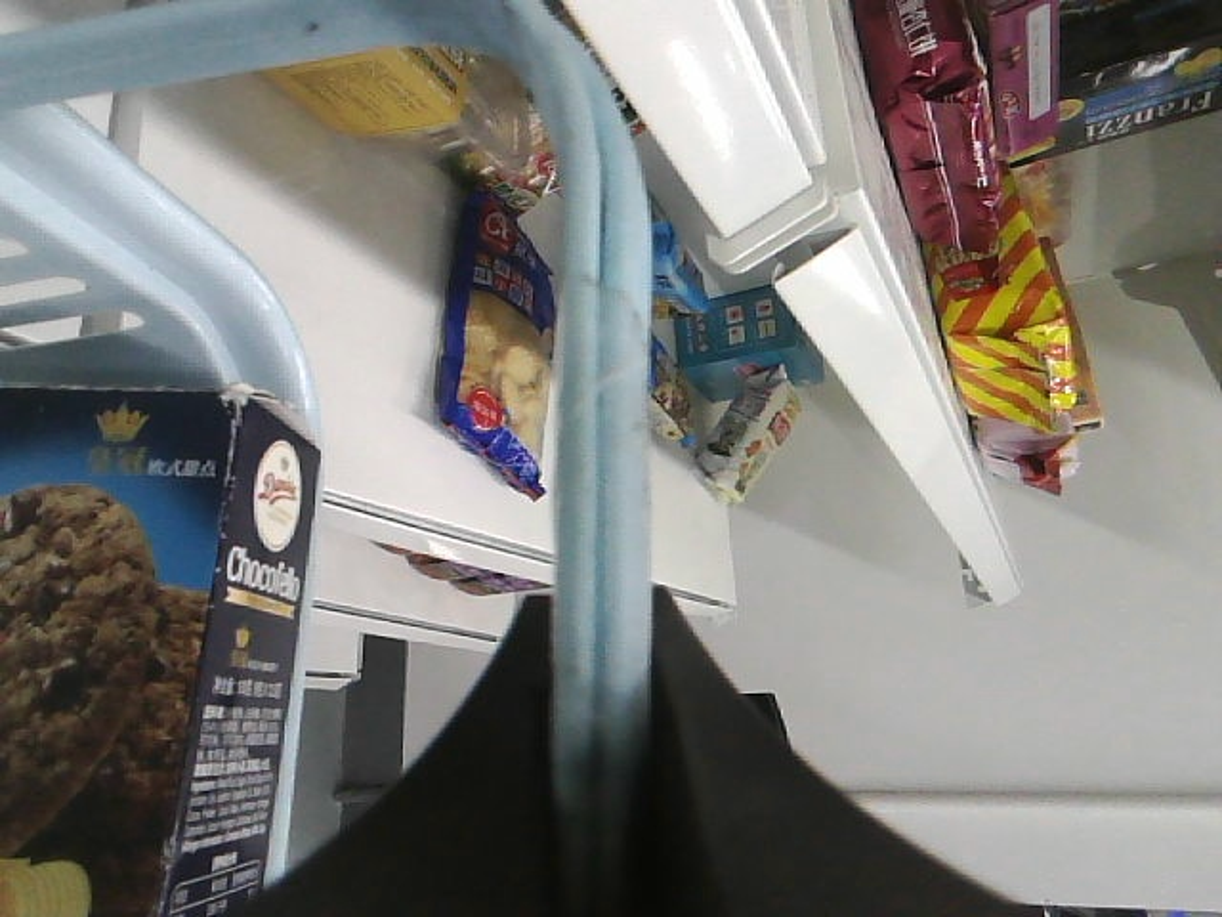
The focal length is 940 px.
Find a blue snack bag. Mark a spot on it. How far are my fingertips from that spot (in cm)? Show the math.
Where the fingertips would meet: pixel (592, 650), depth ≈ 12.0 cm
Blue snack bag: pixel (493, 373), depth ≈ 64.5 cm
Ahead = object depth - fingertip depth = 64.5 - 12.0 = 52.5 cm
Right of the fingertips ≈ -6.7 cm
Down from the fingertips ≈ -5.9 cm
Straight-line distance = √(ahead² + right² + down²) = √(52.5² + (-6.7)² + (-5.9)²) = 53.3 cm
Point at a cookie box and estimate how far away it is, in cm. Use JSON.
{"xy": [159, 507], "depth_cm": 20.7}
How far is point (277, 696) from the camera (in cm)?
20.9
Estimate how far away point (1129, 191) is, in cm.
93.5
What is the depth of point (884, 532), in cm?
120.9
